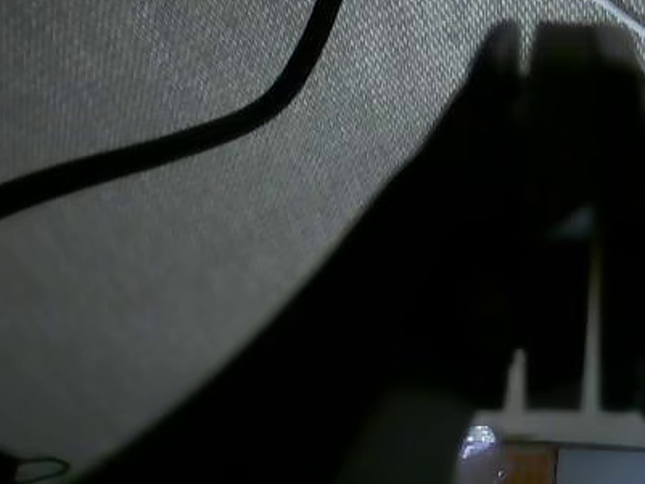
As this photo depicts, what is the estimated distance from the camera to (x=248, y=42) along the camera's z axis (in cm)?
72.8

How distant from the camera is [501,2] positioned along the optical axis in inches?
25.83

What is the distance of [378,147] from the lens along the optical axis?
807mm

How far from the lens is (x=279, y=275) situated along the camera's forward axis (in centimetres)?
100.0

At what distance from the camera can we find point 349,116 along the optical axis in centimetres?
78.5
